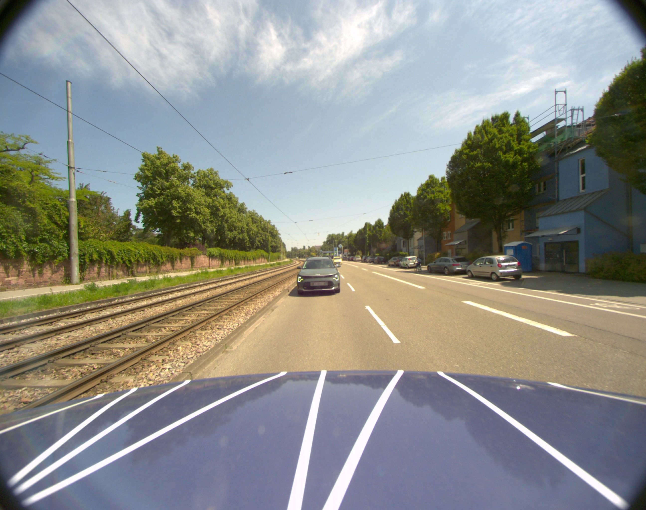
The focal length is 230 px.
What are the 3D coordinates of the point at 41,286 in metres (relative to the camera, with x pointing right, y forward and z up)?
(-14.72, 11.79, -1.52)

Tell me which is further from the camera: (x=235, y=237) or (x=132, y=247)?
(x=235, y=237)

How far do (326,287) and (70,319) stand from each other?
7.92 metres

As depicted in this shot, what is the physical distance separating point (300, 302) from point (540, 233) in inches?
712

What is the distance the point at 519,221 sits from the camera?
21104mm

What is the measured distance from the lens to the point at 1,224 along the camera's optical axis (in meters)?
10.2

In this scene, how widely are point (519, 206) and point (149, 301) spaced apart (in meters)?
28.7

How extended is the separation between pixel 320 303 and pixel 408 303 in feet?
9.83

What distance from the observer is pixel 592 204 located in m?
13.5

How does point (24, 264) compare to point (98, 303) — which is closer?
point (98, 303)

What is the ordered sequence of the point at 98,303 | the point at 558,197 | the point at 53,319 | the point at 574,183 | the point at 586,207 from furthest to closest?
the point at 558,197, the point at 574,183, the point at 586,207, the point at 98,303, the point at 53,319

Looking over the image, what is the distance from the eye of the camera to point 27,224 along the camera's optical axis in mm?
11160

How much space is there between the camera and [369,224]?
70.8m

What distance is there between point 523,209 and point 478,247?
690cm

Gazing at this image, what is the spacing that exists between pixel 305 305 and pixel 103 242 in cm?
1790

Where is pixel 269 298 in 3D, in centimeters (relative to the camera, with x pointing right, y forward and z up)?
(-232, 955, -172)

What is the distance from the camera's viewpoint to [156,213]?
93.7 ft

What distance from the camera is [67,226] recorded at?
13.0 metres

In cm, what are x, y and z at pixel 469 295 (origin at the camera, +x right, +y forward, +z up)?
(570, 888, -147)

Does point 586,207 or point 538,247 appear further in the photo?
point 538,247

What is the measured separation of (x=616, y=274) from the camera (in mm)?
10973

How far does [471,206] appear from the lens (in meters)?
19.8

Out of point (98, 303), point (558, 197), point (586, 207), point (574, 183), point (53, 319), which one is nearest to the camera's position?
point (53, 319)
